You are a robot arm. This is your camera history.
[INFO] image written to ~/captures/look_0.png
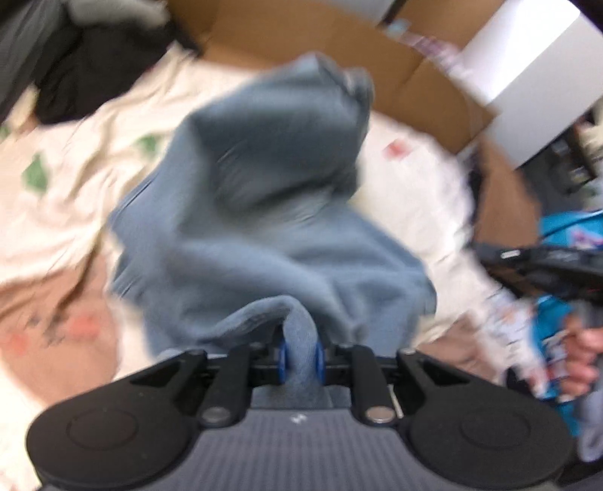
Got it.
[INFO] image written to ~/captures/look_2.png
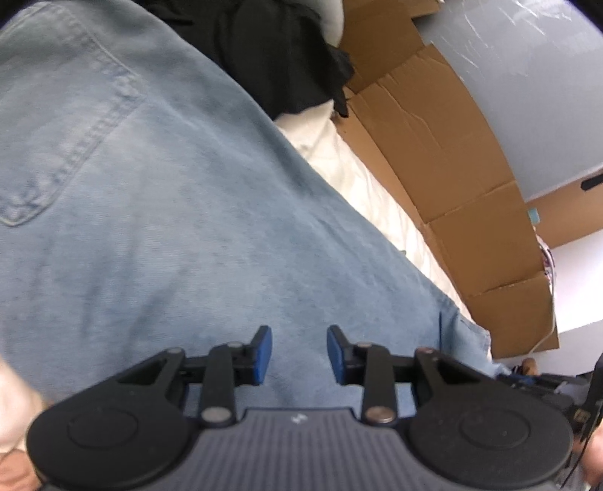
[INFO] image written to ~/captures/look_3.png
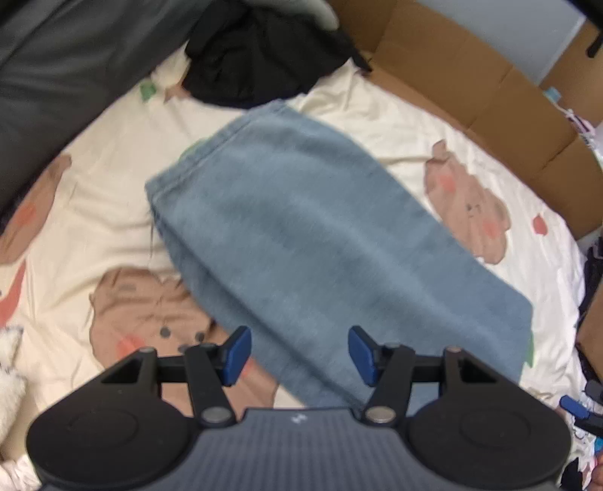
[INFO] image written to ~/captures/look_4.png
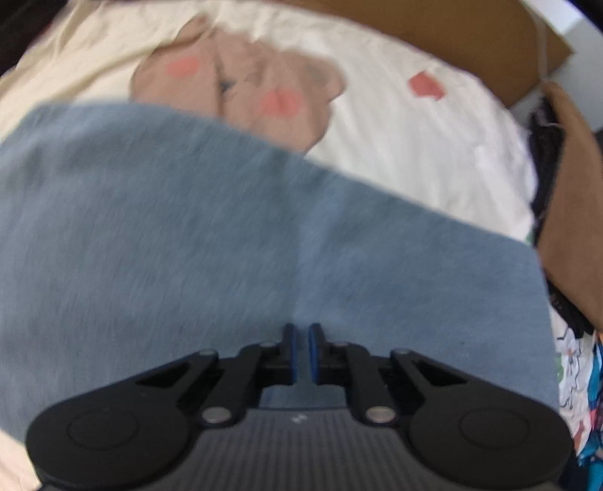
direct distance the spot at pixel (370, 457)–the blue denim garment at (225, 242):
11.7 cm.
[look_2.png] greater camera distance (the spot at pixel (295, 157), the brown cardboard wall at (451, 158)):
The brown cardboard wall at (451, 158).
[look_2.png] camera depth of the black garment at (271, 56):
20.1 cm.
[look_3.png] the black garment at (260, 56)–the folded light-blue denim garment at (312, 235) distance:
30.2 cm.
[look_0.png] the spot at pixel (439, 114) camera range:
55.8 cm.
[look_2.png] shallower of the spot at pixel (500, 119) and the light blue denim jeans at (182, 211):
The light blue denim jeans at (182, 211).
